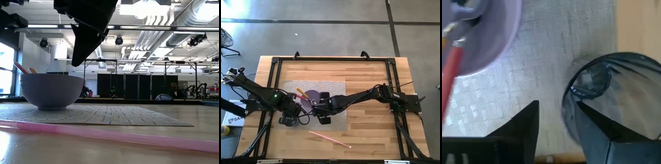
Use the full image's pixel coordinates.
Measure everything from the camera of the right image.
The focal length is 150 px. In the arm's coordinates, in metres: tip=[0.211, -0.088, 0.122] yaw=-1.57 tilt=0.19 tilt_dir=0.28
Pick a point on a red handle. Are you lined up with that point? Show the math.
Red handle: pixel (442, 93)
Spot straight below the gripper: (557, 82)
Error right in the image ≈ -0.106 m
Error up in the image ≈ 0.007 m, ignoring height (the point only appears below the landing spot because of the viewpoint)
Image right, in the arm's axes = (cos(yaw), sin(yaw)) = (cos(-1.57), sin(-1.57)) = (0.001, -1.000)
Image up, in the arm's axes = (-sin(yaw), cos(yaw)) = (1.000, 0.001)
Move = error right * image right + error up * image up = -0.106 * (0.001, -1.000) + 0.007 * (1.000, 0.001) = (0.007, 0.106) m
Goal = tip + move = (0.211, -0.088) + (0.007, 0.106) = (0.218, 0.018) m
Distance to move = sqrt(0.007^2 + 0.106^2) = 0.106 m
Lined up (within 0.02 m)? 0.106 >= 0.02, so no
